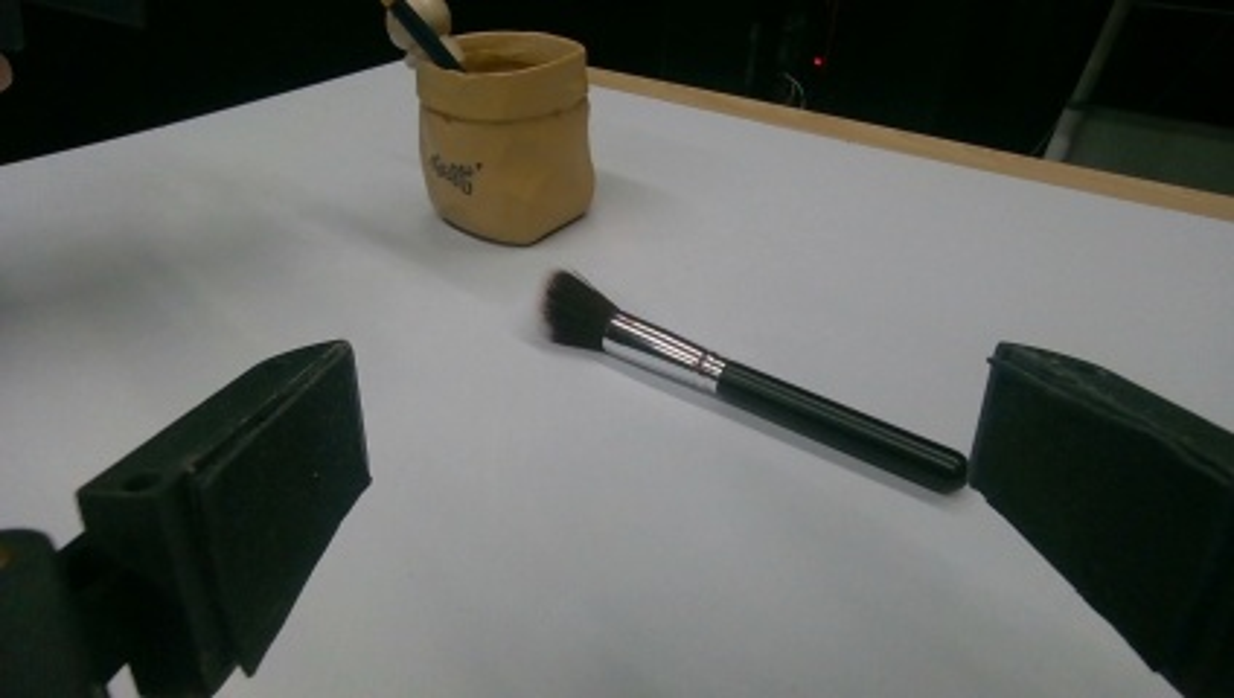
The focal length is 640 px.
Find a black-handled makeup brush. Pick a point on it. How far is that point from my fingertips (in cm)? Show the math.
Where the fingertips would meet: at (666, 385), depth ≈ 11.2 cm
Black-handled makeup brush: at (743, 385), depth ≈ 19.6 cm
Forward = object depth − fingertip depth = 19.6 − 11.2 = 8.4 cm
Right of the fingertips ≈ 3.1 cm
Down from the fingertips ≈ 0.5 cm
Distance = √(forward² + right² + down²) = √(8.4² + 3.1² + 0.5²) = 9.0 cm
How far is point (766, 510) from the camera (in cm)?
17.3
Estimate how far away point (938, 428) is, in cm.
19.5
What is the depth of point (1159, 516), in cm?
6.6
